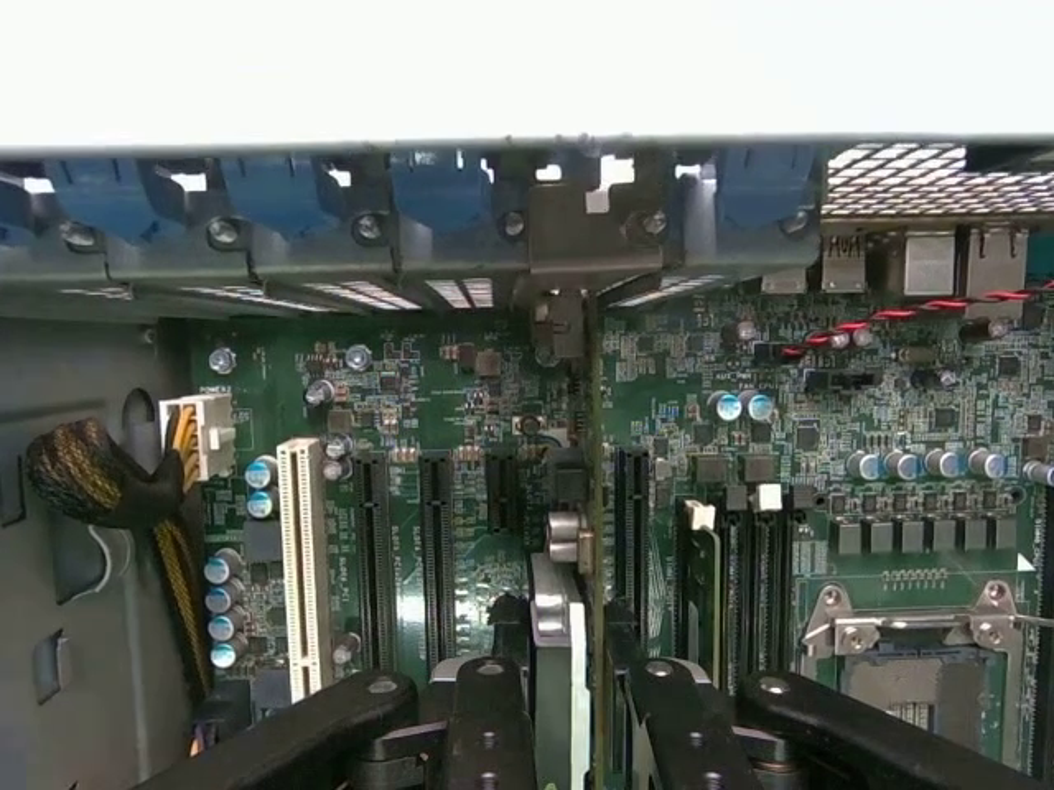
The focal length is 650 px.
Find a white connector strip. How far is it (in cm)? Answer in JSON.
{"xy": [302, 560], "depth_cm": 19.5}
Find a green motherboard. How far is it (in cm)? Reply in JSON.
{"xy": [463, 412], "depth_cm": 20.3}
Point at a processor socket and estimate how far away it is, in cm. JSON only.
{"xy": [906, 657], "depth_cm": 21.4}
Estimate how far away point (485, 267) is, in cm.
9.5
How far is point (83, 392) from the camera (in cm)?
15.9
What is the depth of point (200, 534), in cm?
20.2
